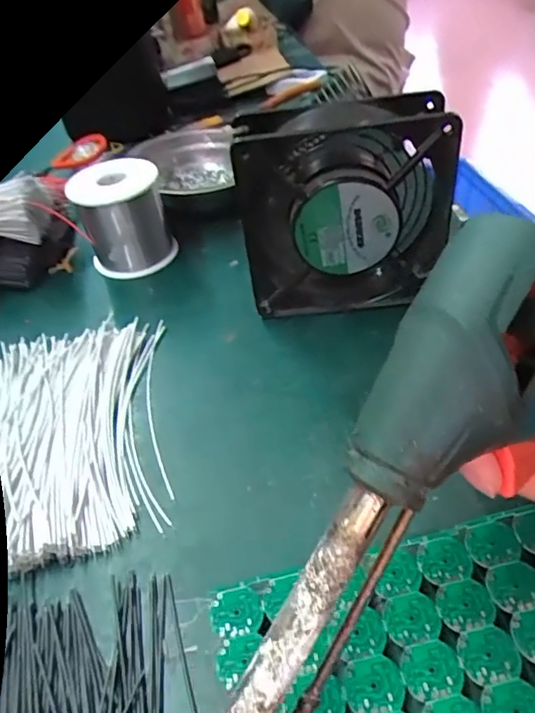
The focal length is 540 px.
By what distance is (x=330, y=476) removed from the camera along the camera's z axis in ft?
0.852

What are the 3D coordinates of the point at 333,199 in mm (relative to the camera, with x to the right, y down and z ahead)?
(37, -87, 296)

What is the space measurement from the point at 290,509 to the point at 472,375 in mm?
137

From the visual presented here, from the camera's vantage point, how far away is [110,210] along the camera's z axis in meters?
0.384

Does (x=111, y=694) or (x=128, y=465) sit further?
(x=128, y=465)

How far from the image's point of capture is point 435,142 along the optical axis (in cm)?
27.4

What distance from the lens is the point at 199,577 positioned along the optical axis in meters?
0.234

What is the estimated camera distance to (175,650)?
0.211 meters

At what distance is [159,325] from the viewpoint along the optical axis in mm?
359

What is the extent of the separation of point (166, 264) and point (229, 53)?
570mm

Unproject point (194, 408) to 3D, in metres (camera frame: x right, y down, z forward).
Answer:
(-0.042, 0.030, 0.307)

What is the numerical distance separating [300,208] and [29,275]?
0.230 meters

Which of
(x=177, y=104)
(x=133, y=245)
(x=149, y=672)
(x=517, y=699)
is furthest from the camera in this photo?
(x=177, y=104)

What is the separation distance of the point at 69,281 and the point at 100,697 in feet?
0.997

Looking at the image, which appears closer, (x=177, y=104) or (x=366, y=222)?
(x=366, y=222)

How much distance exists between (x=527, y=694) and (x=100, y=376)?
0.833 ft

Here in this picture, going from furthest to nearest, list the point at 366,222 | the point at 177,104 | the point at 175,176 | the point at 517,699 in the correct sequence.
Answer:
the point at 177,104 → the point at 175,176 → the point at 366,222 → the point at 517,699

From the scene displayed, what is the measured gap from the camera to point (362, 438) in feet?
0.494

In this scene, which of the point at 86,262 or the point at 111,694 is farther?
the point at 86,262

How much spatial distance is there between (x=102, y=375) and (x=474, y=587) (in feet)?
0.739

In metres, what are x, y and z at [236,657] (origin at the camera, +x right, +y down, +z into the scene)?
(-0.011, 0.112, 0.201)

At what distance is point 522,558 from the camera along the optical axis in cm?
21.7

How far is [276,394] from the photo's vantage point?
31.0 cm
